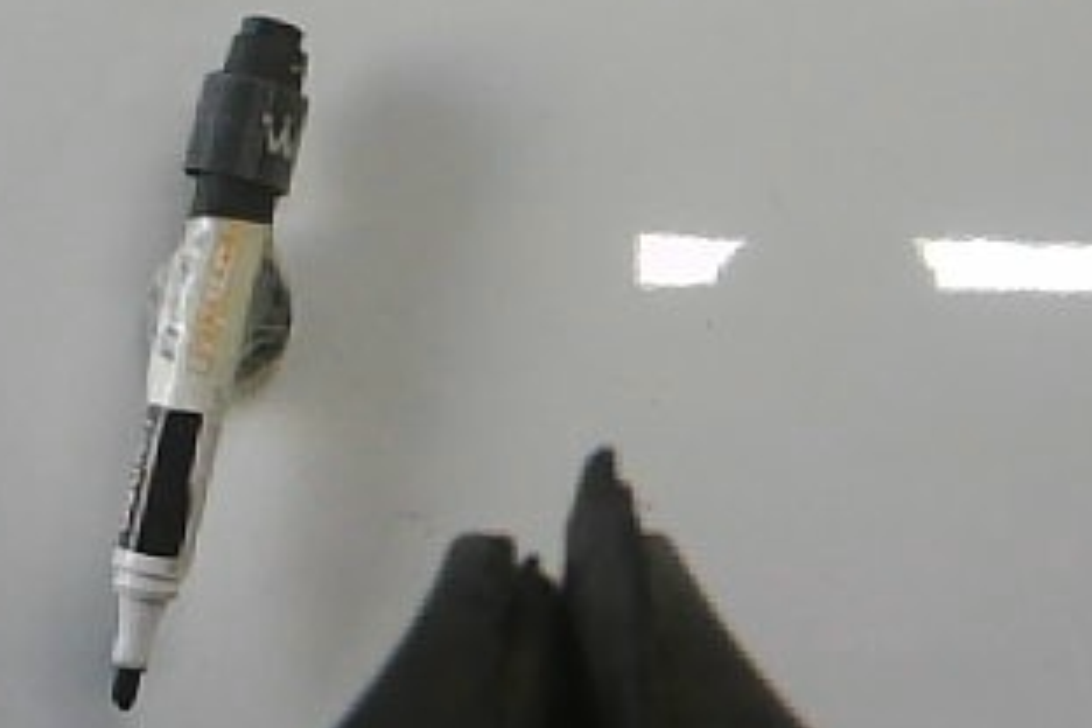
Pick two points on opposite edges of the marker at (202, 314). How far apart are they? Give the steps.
True size ≈ 13.8 cm
Opposite edges: (112, 695), (272, 21)
Size in the image = sqrt((272 - 112)^2 + (695 - 21)^2) = 693 px
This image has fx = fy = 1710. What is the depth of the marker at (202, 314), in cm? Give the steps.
Distance = focal length * true size / size in the image = 1710 * 13.8 / 693 = 34.1 cm
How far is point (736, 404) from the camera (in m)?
0.364
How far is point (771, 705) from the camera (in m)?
0.099
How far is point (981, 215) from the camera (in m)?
0.369
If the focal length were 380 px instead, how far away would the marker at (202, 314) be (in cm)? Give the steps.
Distance = focal length * true size / size in the image = 380 * 13.8 / 693 = 7.6 cm
